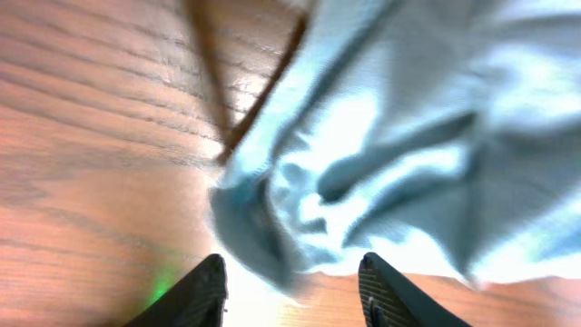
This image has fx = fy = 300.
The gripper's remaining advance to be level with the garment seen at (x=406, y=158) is 3.2 cm.
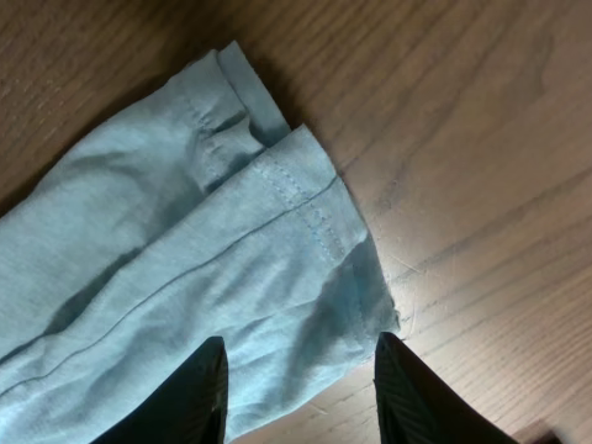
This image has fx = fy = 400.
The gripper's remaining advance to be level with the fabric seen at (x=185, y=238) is 7.4 cm.
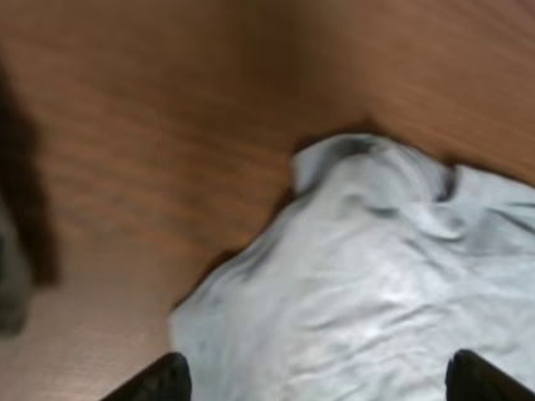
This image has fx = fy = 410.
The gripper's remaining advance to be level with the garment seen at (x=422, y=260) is 15.5 cm.
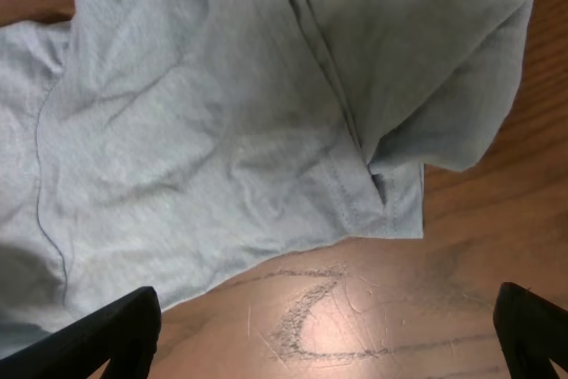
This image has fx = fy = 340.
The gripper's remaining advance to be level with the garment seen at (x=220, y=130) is 11.8 cm.
